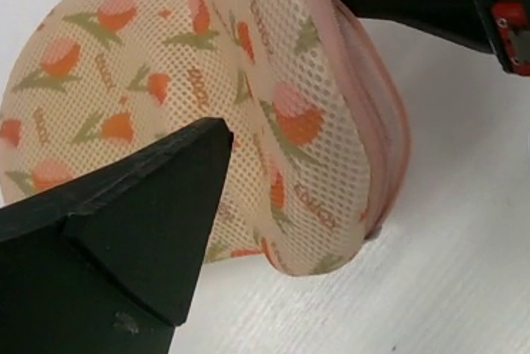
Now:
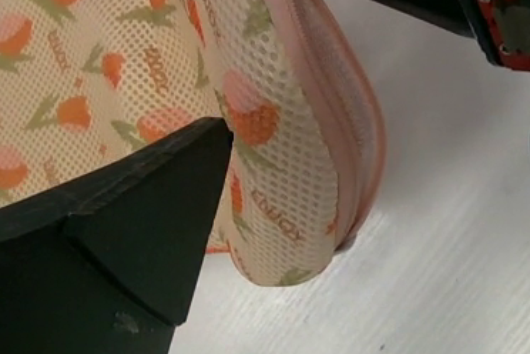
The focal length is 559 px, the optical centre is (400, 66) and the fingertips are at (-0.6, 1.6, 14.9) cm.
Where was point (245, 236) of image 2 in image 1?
[285, 228]
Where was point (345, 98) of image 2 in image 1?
[377, 104]
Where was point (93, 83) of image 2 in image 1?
[138, 100]
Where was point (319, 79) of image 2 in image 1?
[358, 87]
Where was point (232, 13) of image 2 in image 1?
[285, 34]
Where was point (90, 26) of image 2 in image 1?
[137, 49]
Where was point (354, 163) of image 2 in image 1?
[384, 158]
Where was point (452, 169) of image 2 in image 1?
[459, 180]
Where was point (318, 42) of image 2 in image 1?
[355, 57]
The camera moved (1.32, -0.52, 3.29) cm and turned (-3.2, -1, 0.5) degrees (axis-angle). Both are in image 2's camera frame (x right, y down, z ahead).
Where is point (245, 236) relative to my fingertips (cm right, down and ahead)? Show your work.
Match in image 1: (285, 228)
Lens distortion: small
With the camera's turn undone = (285, 228) rotated by (3.2, 1, -0.5) degrees = (298, 195)
Disparity in x = 298 - 245 = 53 px
Pixels from centre = 298 - 400 = -102 px
Depth = (focal length * move right - pixels from centre * move ahead) / disparity = (559 * 1.32 - (-102) * 3.29) / 53 = (737.88 - (-335.58)) / 53 = 1073.46 / 53 = 20.3 cm
Right of the camera = (x - centre x) * depth / focal length = (245 - 400) * 20.3 / 559 = -5.6 cm
Down from the camera = (y - centre y) * depth / focal length = (236 - 66) * 20.3 / 559 = 6.2 cm
Offset = (right, down, depth) - fingertips = (-5.6, 6.2, 20.3) - (-0.6, 1.6, 14.9) = (-5.0, 4.6, 5.4) cm
Between the fingers? no
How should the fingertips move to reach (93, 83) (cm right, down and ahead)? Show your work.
Match in image 1: (138, 100)
Lens distortion: small
With the camera's turn undone = (138, 100) rotated by (3.2, 1, -0.5) degrees = (150, 71)
Disparity in x = 150 - 93 = 57 px
Pixels from centre = 150 - 400 = -250 px
Depth = (focal length * move right - pixels from centre * move ahead) / disparity = (559 * 1.32 - (-250) * 3.29) / 57 = (737.88 - (-822.5)) / 57 = 1560.38 / 57 = 27.4 cm
Right of the camera ≈ -15.2 cm
Down from the camera ≈ 0.8 cm
Offset = (right, down, depth) - fingertips = (-15.2, 0.8, 27.4) - (-0.6, 1.6, 14.9) = (-14.6, -0.8, 12.5) cm
Between the fingers? no
